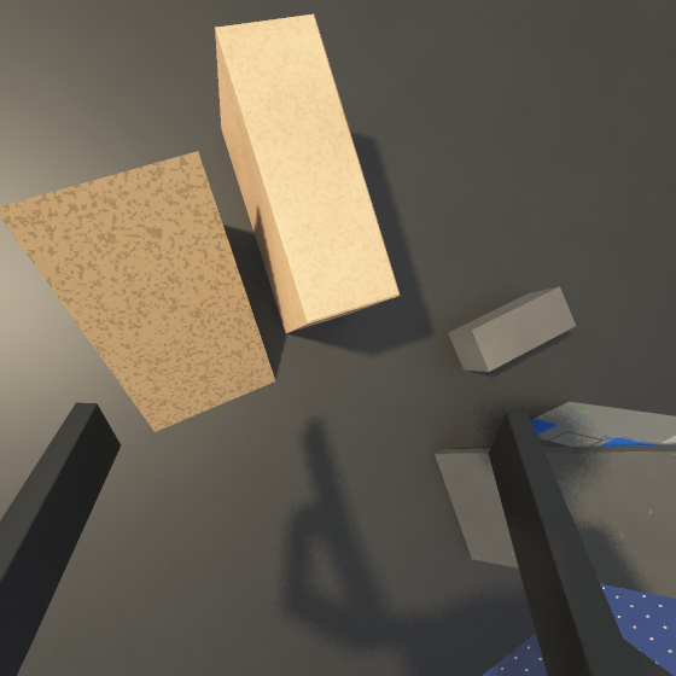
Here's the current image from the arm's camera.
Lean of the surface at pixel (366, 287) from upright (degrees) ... 90
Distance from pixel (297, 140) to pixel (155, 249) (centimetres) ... 7.0
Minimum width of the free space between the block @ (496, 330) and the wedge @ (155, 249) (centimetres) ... 10.9
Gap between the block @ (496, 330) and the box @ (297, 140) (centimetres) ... 6.2
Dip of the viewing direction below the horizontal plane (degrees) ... 77
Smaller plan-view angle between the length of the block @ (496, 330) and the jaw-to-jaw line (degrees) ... 26
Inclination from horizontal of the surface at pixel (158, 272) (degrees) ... 42
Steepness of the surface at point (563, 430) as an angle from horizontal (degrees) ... 90
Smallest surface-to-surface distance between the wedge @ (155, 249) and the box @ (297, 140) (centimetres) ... 1.5
